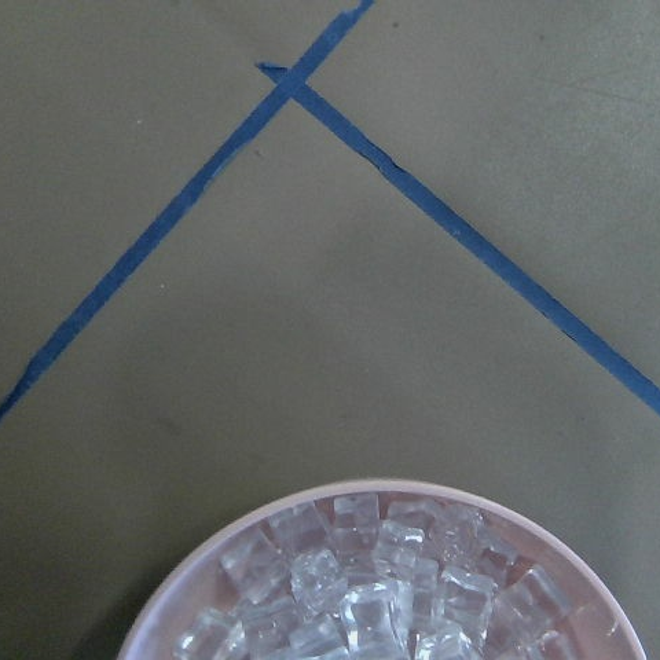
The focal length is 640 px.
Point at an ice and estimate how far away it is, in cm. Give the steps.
Pixel: (253, 564)
Opposite edges: (231, 582), (277, 549)
Apparent size = √((277 − 231)² + (582 − 549)²) = 57 px
True size ≈ 2.4 cm
Distance = focal length × true size / apparent size = 640 × 2.4 / 57 = 26.9 cm
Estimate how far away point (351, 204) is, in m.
0.324
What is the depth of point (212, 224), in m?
0.323
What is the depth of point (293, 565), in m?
0.273
